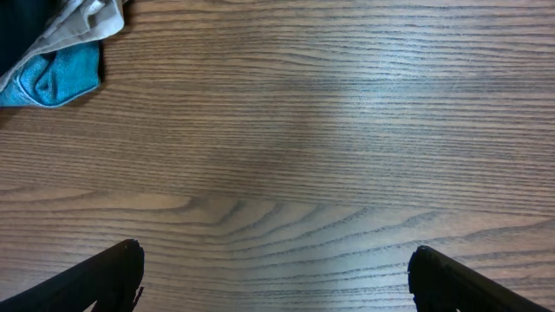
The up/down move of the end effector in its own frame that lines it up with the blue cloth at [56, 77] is 1.4 inches up.
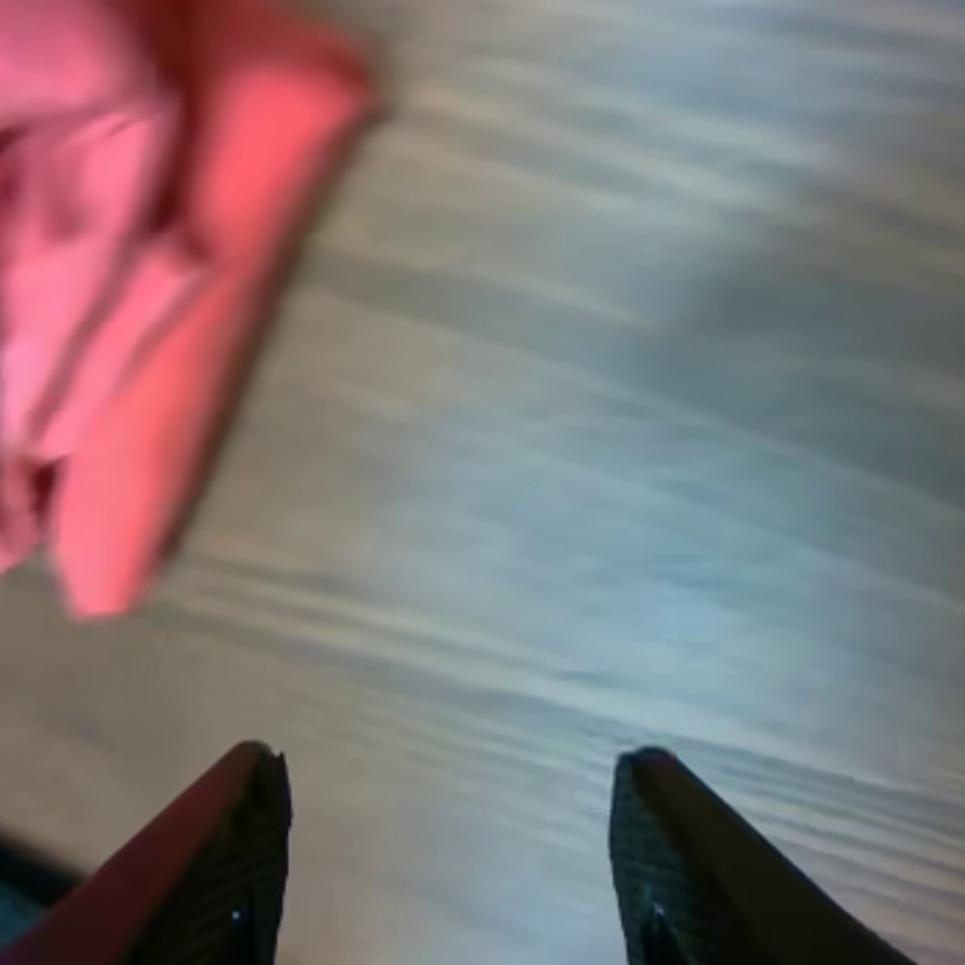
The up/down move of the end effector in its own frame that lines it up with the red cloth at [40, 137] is 2.2 inches up.
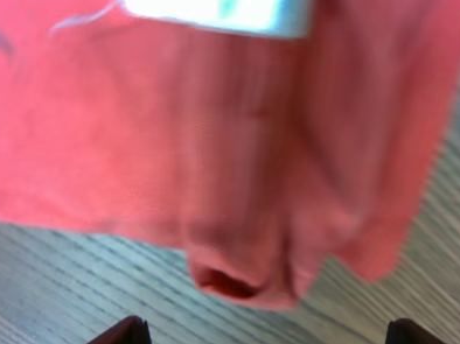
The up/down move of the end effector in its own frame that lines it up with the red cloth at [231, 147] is 1.2 inches up.
